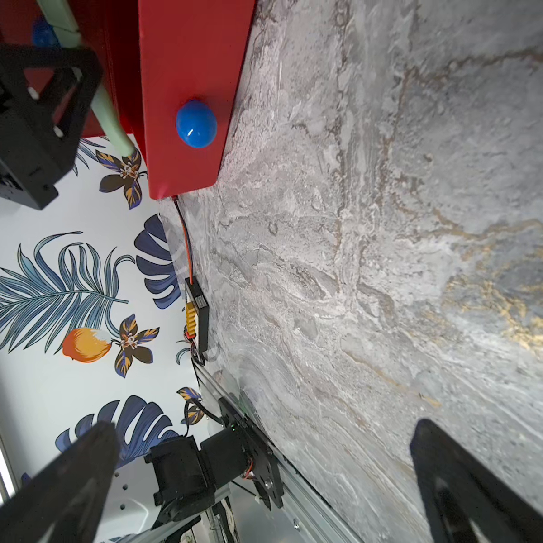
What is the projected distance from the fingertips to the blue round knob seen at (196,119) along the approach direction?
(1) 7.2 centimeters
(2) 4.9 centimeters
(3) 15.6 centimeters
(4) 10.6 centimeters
(3)
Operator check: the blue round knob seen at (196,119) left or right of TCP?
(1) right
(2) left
(2)
